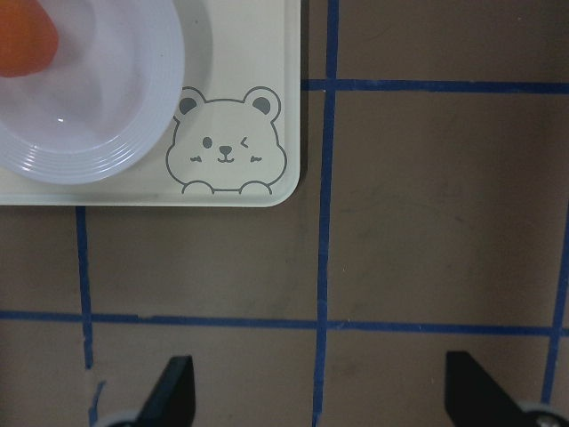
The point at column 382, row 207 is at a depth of 39.9 cm.
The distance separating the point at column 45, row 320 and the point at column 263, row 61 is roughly 34.2 cm.
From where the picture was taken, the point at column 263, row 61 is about 37.8 cm away.
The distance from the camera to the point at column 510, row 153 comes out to 38.7 cm.
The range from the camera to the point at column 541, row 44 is 37.0 cm.
